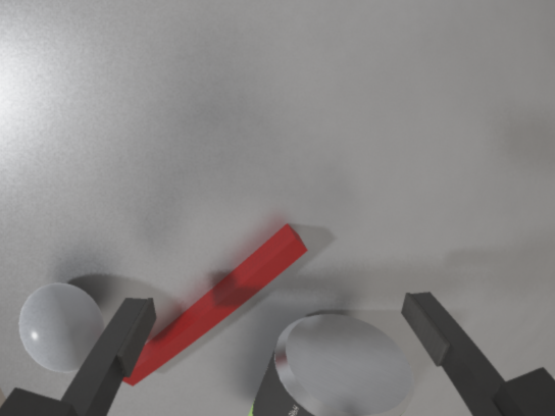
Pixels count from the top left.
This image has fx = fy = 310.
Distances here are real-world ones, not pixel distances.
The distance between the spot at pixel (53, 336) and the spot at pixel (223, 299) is 3.0 inches.
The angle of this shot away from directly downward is 27°.
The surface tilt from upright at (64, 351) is 60°.
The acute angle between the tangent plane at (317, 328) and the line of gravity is 0°.
